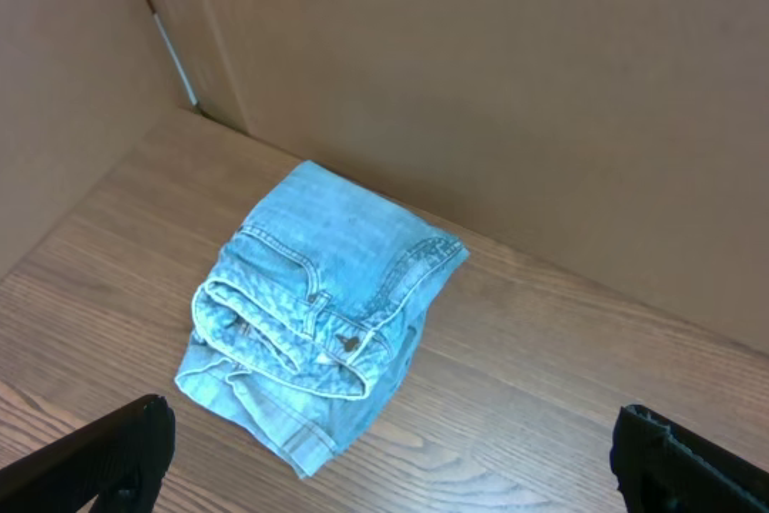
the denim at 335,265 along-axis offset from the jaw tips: 35.6 centimetres
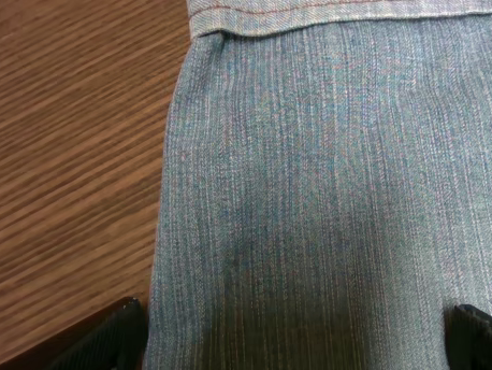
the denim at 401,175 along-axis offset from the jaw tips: 3.3 centimetres
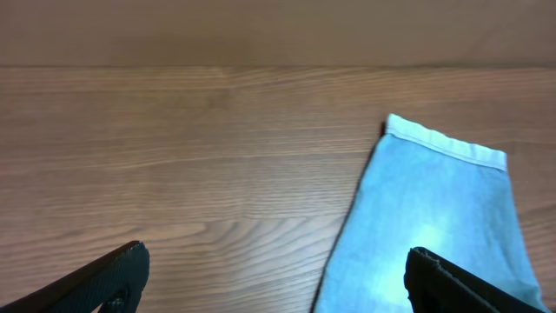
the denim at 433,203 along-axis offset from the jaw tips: 25.7 centimetres
